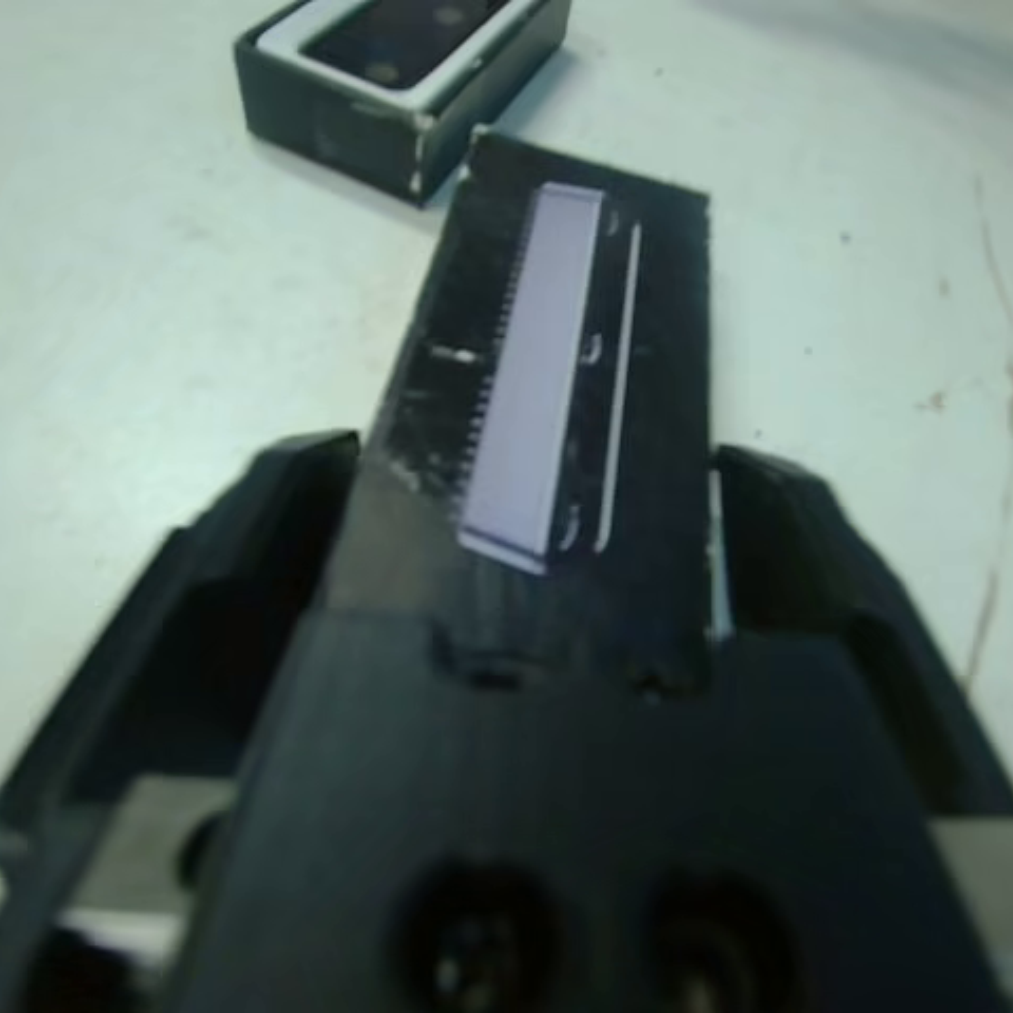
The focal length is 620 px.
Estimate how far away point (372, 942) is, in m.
0.038
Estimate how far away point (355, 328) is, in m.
0.138
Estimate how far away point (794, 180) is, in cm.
20.2
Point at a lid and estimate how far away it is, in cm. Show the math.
Pixel: (545, 399)
Opposite edges: (397, 371), (708, 457)
Apparent size = √((708 − 397)² + (457 − 371)²) = 323 px
Physical size ≈ 5.4 cm
Depth = focal length × physical size ÷ apparent size = 620 × 5.4 ÷ 323 = 10.4 cm
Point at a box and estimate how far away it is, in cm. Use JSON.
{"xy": [391, 79], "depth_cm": 14.9}
